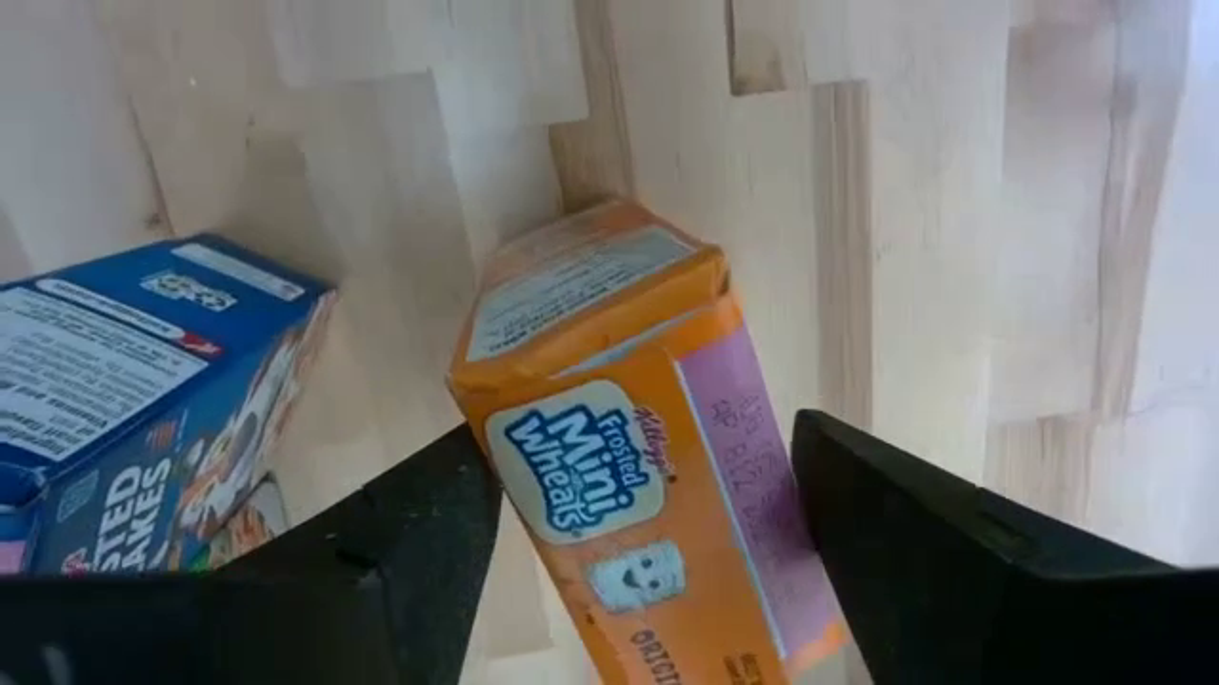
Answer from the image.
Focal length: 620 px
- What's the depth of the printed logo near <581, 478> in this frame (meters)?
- 0.086 m, roughly.
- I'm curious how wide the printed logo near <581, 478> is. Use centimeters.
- Roughly 2.1 cm.
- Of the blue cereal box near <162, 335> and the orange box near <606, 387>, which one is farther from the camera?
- The blue cereal box, I'd say.
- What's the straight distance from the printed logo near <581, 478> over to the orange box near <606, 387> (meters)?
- It's about 0.014 m.
